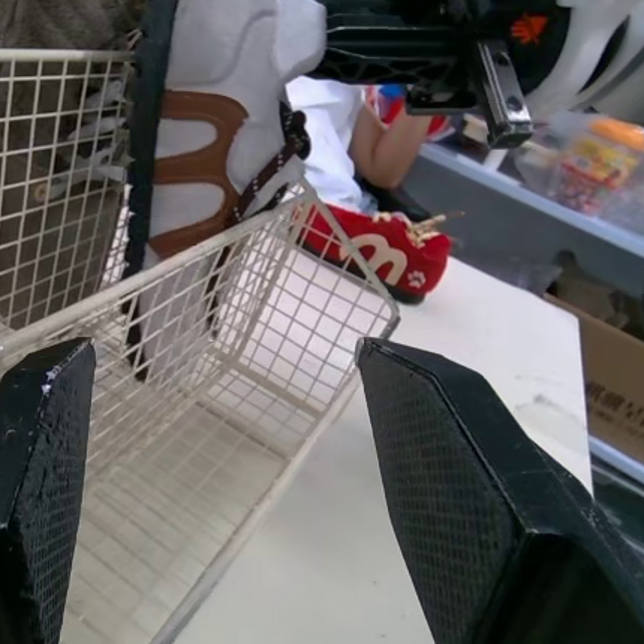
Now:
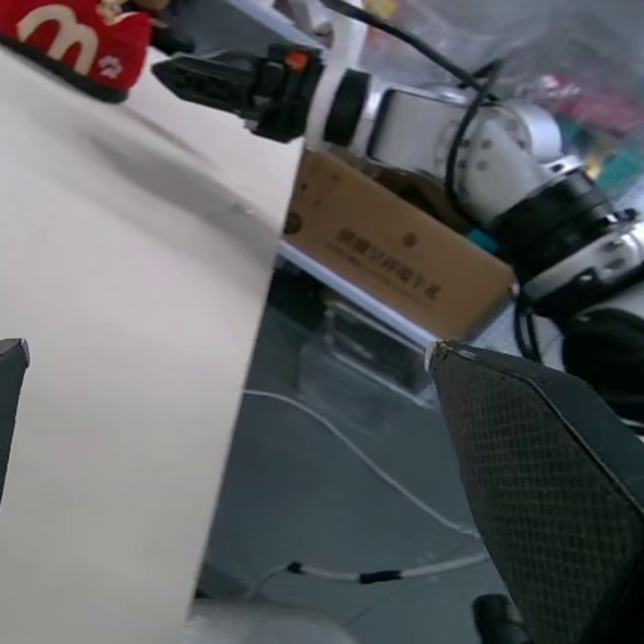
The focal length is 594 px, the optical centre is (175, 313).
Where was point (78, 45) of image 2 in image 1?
[390, 263]
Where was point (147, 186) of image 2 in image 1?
hidden
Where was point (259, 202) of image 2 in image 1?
[560, 392]
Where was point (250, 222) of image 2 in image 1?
[556, 412]
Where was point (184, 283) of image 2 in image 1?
hidden
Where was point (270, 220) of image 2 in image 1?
[573, 410]
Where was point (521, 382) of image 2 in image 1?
on the gripper
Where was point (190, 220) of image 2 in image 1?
hidden
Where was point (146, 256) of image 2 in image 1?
hidden
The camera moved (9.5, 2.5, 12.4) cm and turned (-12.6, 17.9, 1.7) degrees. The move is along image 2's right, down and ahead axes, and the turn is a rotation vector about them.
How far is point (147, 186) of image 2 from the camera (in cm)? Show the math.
Match in image 1: hidden, so can't triangulate
Depth ≈ 39.8 cm
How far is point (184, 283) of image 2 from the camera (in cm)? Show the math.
Match in image 1: hidden, so can't triangulate
Depth ≈ 33.8 cm
